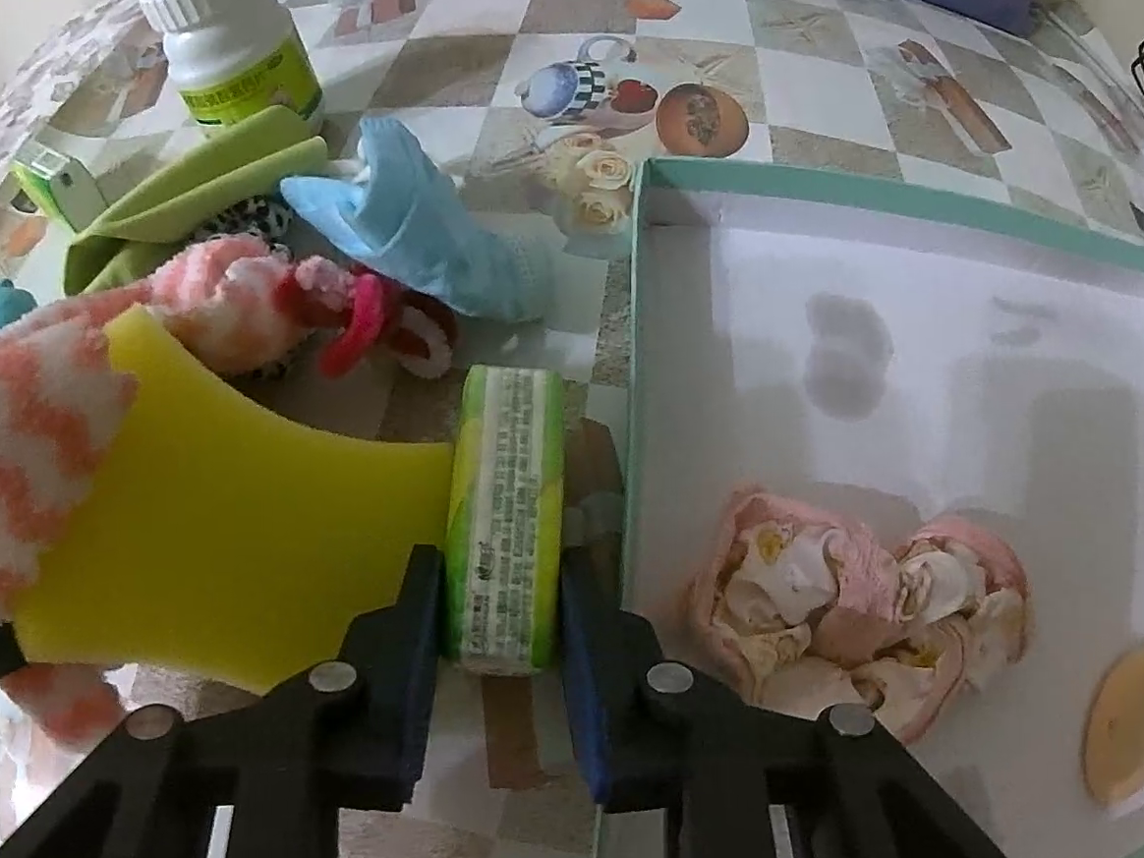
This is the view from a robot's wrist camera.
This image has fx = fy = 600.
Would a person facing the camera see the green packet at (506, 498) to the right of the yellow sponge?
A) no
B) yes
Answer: A)
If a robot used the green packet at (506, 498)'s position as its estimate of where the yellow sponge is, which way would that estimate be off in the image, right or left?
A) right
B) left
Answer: A)
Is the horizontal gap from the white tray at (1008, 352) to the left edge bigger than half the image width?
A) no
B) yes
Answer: B)
